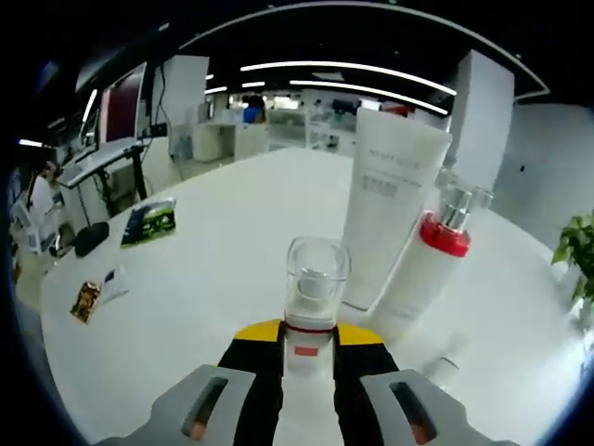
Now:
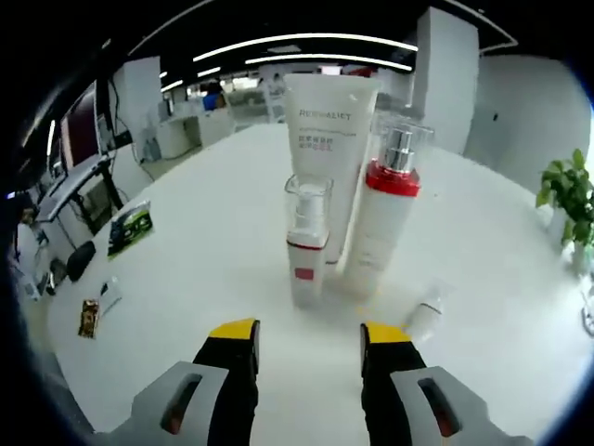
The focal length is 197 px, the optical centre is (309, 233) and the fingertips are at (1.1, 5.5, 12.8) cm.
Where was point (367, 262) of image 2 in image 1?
[399, 312]
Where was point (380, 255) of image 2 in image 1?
[414, 307]
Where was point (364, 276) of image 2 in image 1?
[393, 325]
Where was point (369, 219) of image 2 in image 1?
[413, 271]
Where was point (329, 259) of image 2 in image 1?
[360, 306]
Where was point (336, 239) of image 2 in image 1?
[374, 286]
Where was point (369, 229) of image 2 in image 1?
[410, 280]
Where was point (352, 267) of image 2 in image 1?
[382, 315]
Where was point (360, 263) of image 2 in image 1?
[392, 312]
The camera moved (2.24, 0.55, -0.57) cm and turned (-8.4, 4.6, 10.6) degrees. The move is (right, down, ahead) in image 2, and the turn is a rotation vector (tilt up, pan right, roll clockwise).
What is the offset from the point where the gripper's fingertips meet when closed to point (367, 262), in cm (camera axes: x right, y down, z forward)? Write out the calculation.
In image 1: (399, 312)
Lens distortion: too large to triangulate
Depth ~ 16.0 cm
Right of the camera ~ 4.8 cm
Down from the camera ~ 2.5 cm
Offset = (right, down, depth) - fingertips = (4.8, 2.5, 16.0) - (1.1, 5.5, 12.8) = (3.7, -3.0, 3.2) cm
Between the fingers? no
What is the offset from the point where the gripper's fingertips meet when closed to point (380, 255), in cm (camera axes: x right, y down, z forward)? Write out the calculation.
In image 1: (414, 307)
Lens distortion: too large to triangulate
Depth ~ 15.2 cm
Right of the camera ~ 5.7 cm
Down from the camera ~ 1.8 cm
Offset = (right, down, depth) - fingertips = (5.7, 1.8, 15.2) - (1.1, 5.5, 12.8) = (4.6, -3.7, 2.4) cm
Between the fingers? no
